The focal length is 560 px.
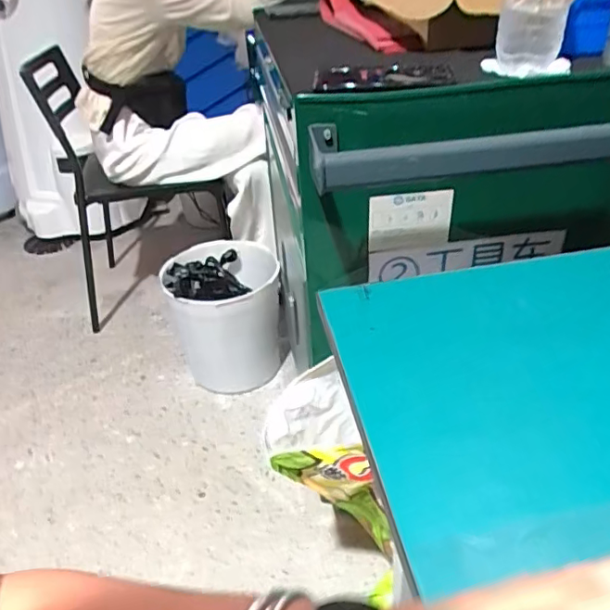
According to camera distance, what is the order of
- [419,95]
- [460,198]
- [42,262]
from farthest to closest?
[42,262]
[460,198]
[419,95]

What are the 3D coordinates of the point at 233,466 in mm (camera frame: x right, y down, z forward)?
(-165, 372, 1281)

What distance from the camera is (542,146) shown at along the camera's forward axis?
592mm

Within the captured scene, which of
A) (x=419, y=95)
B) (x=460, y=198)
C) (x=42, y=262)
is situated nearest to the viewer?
(x=419, y=95)

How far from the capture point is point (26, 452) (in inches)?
53.32

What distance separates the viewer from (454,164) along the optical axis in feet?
1.88

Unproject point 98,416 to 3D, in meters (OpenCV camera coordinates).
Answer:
(-0.533, 0.289, 1.441)

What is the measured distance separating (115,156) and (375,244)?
0.96 metres

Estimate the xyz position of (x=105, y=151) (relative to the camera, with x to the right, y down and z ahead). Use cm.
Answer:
(-53.0, -40.7, 147.9)

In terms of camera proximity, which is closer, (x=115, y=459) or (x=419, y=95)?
(x=419, y=95)

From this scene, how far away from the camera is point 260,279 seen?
149.2 cm

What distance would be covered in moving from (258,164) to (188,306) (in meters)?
0.43

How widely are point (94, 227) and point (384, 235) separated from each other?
1.58 metres

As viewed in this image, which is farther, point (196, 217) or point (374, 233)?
point (196, 217)

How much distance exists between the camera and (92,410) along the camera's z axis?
1.46 m

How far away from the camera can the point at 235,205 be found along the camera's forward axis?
5.020ft

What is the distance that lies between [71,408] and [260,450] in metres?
0.56

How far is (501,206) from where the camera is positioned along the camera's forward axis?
0.67 meters

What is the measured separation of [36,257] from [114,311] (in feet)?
1.72

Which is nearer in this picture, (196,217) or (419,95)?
(419,95)

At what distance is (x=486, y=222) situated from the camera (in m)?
0.69

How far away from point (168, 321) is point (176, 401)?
0.33 meters

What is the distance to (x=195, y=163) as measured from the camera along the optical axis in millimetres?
1430
